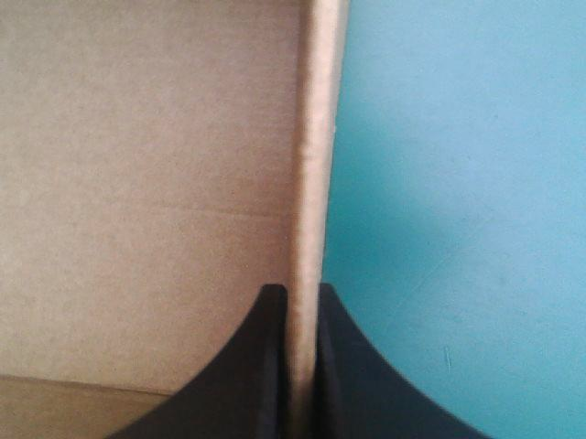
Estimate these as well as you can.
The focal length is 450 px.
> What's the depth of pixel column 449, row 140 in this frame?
16.6 centimetres or so.
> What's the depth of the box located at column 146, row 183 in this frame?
17.3 centimetres or so.
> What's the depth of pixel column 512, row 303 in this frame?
17.2 centimetres or so.
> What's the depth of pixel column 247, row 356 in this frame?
8.3 centimetres or so.
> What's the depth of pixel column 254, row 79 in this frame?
16.2 centimetres or so.
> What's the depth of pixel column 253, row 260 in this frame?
17.2 centimetres or so.
